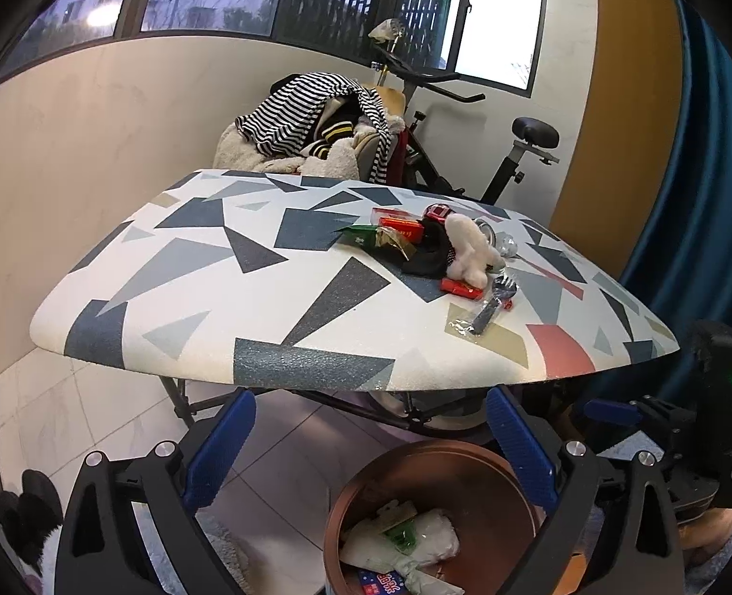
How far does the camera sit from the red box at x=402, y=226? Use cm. Around 36.4 cm.
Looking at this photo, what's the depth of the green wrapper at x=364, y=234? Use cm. Estimated at 33.3 cm.
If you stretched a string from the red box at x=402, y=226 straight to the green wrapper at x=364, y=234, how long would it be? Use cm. That's roughly 6.0 cm.
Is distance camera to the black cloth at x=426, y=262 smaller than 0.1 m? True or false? False.
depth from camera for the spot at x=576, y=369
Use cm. The spot at x=576, y=369 sits about 24.1 cm away.
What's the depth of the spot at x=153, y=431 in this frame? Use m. I'd say 0.524 m.
